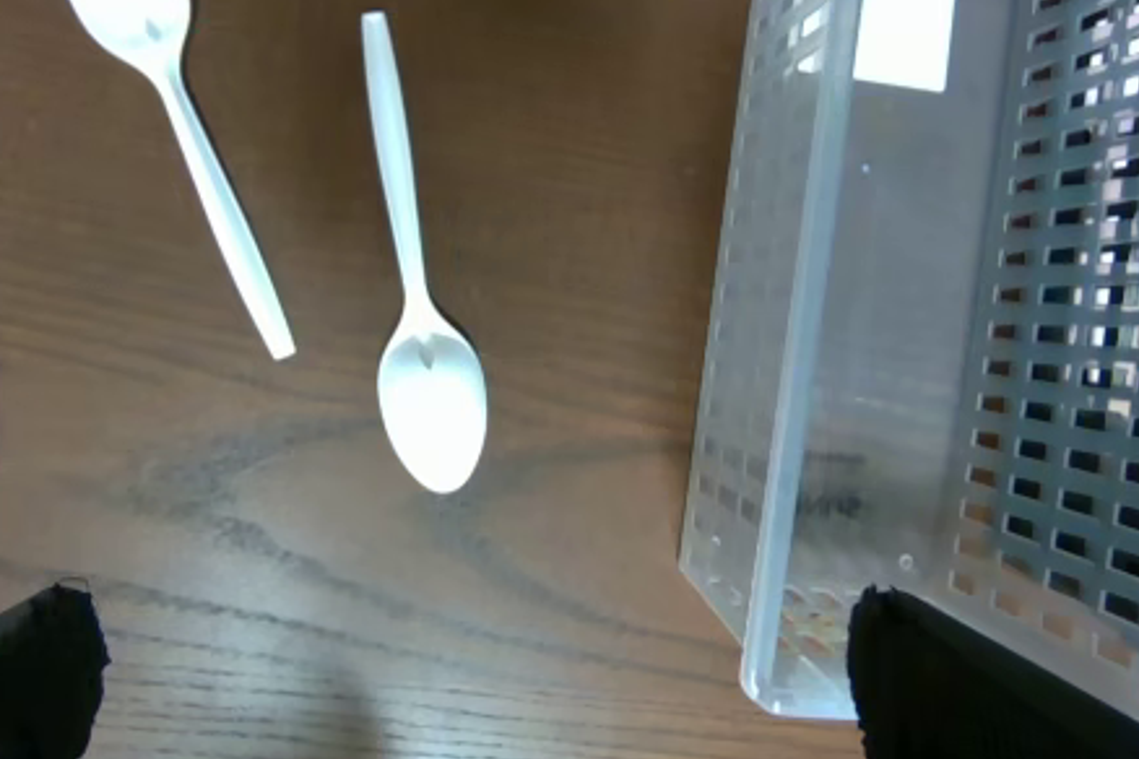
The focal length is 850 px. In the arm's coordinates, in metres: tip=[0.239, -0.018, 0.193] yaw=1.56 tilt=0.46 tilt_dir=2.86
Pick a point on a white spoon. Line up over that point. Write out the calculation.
White spoon: pixel (435, 401)
Spot straight below the gripper: (387, 423)
Error right in the image ≈ 0.017 m
Error up in the image ≈ 0.008 m
Image right, in the arm's axes = (cos(yaw), sin(yaw)) = (cos(1.56), sin(1.56)) = (0.011, 1.000)
Image up, in the arm's axes = (-sin(yaw), cos(yaw)) = (-1.000, 0.011)
Move = error right × image right + error up × image up = 0.017 × (0.011, 1.000) + 0.008 × (-1.000, 0.011) = (-0.008, 0.017) m
Goal = tip + move = (0.239, -0.018) + (-0.008, 0.017) = (0.231, -0.001) m
Distance to move = √((-0.008)² + 0.017²) = 0.019 m
Lined up before moving (within 0.02 m)? 0.019 < 0.02, so yes
